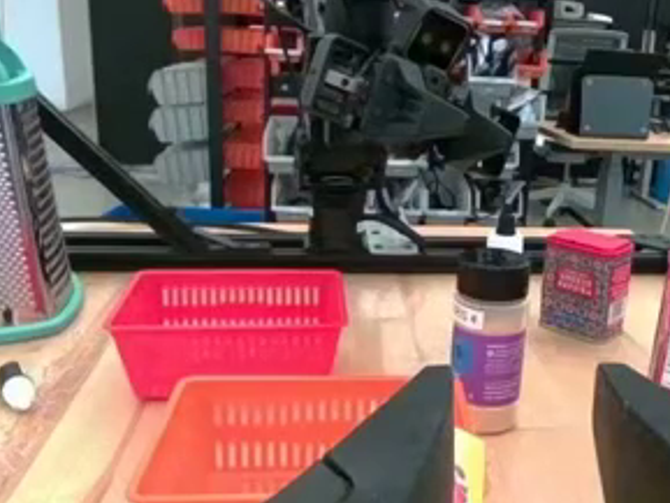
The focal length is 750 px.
| greater camera distance (point [599, 75], point [244, 84]) | point [244, 84] |
| greater camera distance (point [82, 330], point [244, 75]) | point [244, 75] |
| greater camera distance (point [339, 12], point [242, 423]) | point [339, 12] |
| point [63, 439] z-depth | 47.1 cm |
